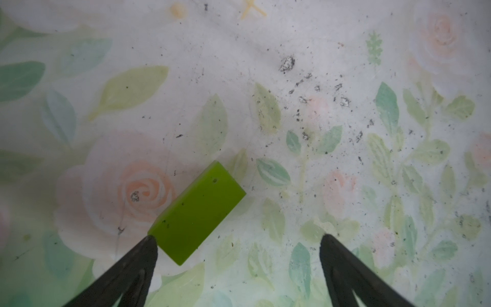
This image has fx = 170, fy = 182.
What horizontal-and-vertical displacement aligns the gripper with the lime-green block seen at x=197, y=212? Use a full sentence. Pointing the fingers straight at the lime-green block seen at x=197, y=212 calls for a shift of 2.6 centimetres left and 0.2 centimetres up.
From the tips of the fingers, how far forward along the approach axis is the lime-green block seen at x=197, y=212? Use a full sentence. In the pointing direction, the distance still to close between the jaws and the lime-green block seen at x=197, y=212 is 2.1 centimetres.
